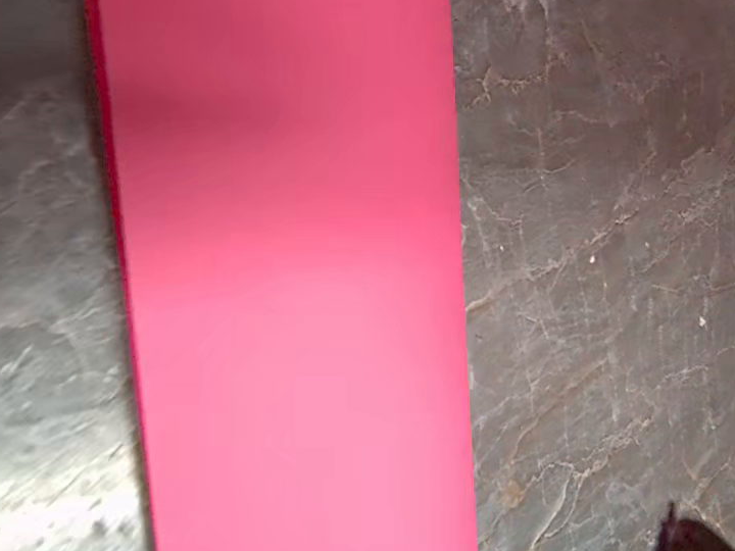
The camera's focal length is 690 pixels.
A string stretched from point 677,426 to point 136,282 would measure 11 inches.
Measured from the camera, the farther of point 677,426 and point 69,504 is point 677,426.
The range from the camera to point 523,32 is 9 inches.
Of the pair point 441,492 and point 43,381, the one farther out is point 441,492.
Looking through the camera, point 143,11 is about 6 inches away.
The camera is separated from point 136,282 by 6 inches.
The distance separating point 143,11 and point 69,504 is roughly 4 inches.
